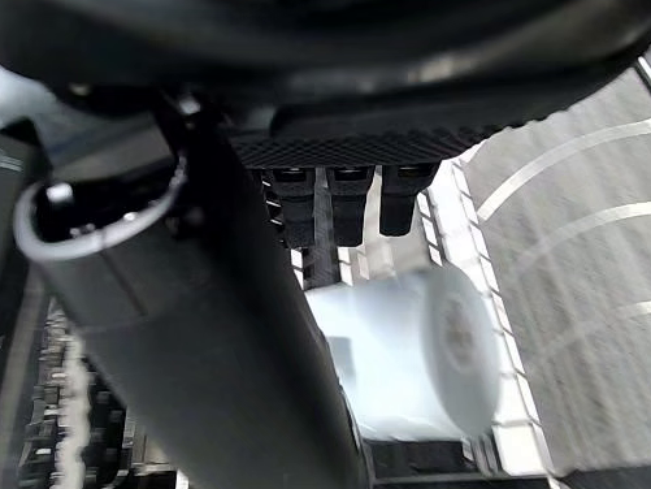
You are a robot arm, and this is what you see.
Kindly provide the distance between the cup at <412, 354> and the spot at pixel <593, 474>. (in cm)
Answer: That's roughly 6.3 centimetres.
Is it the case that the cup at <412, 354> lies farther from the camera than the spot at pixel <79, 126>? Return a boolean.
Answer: True
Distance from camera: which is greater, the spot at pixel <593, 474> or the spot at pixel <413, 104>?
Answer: Looks like the spot at pixel <593, 474>.
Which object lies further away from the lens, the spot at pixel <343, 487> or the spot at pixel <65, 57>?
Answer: the spot at pixel <343, 487>
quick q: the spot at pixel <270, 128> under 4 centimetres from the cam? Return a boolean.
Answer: False
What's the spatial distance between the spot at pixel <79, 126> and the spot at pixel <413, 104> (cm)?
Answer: That's roughly 4.1 centimetres.
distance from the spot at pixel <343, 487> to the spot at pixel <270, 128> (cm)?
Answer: Around 7.0 centimetres, point to point.
